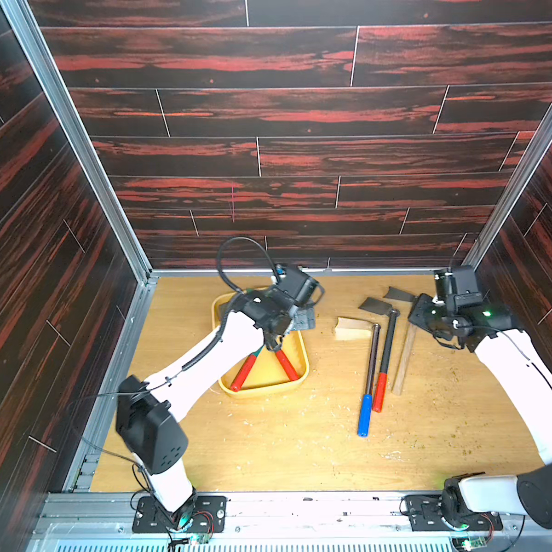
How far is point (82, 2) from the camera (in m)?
0.679
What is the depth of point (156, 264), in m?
1.258
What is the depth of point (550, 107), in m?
0.828
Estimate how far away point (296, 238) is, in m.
1.144
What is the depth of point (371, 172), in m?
0.952
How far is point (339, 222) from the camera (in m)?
1.074
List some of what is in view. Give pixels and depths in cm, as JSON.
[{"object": "dark hoe red grip", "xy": [368, 303], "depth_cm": 106.9}]
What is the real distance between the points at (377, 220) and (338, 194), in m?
0.167
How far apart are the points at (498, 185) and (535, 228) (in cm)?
16.9
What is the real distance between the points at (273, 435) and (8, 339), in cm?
61.2
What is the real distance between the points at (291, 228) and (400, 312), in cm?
44.9
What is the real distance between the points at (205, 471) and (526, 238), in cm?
106.6
